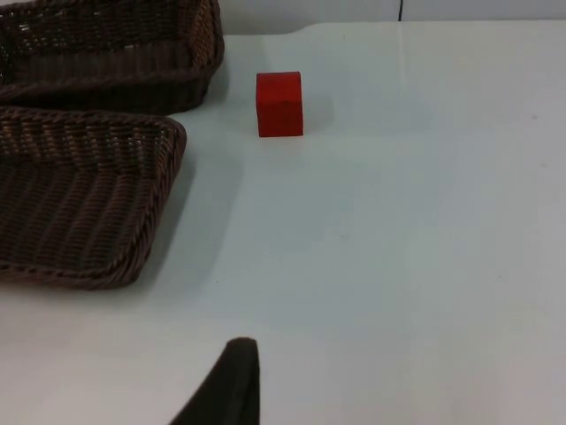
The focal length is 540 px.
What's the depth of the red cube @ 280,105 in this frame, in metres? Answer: The range from the camera to the red cube @ 280,105 is 0.558 metres.
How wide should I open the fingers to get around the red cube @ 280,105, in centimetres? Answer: The physical width of the red cube @ 280,105 comes out to 4.8 centimetres.
